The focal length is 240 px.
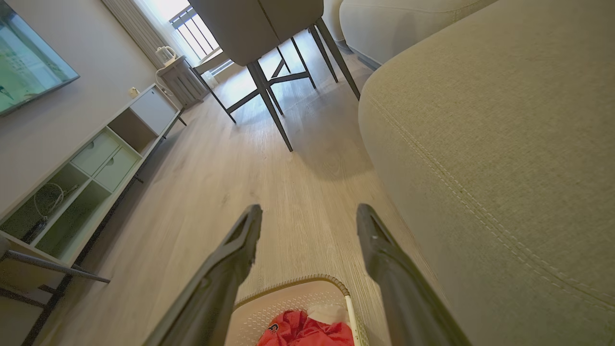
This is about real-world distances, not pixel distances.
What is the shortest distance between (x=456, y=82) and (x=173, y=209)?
1.460 meters

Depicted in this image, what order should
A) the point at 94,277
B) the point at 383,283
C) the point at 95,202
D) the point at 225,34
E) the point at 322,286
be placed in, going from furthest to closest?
the point at 95,202 > the point at 94,277 > the point at 225,34 > the point at 322,286 > the point at 383,283

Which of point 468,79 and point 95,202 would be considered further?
point 95,202

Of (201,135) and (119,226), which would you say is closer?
(119,226)

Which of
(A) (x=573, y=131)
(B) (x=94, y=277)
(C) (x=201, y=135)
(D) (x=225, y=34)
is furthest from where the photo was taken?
(C) (x=201, y=135)

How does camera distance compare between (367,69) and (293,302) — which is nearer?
(293,302)

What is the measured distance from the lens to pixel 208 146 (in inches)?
70.90

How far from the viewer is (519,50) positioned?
27.0 cm

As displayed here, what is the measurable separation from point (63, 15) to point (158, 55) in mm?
886

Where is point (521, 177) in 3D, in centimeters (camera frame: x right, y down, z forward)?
(18.5, 0.5, 19.9)

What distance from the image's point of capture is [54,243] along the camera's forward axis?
53.19 inches

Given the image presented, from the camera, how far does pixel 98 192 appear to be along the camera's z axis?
4.987 ft

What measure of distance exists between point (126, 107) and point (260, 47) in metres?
1.713

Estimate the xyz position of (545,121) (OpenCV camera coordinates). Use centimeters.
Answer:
(21.4, -4.4, 20.4)

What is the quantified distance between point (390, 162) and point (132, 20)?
3.612m

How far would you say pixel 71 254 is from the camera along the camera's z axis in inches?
48.12

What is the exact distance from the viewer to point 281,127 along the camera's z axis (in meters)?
1.097

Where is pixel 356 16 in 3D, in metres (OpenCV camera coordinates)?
(0.240, -0.750, 1.139)

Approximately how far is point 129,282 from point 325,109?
1258 millimetres

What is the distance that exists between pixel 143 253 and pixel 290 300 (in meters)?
1.058

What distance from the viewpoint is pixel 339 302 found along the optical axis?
469 mm

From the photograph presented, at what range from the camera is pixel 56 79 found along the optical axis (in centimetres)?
179.1

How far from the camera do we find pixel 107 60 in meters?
2.378
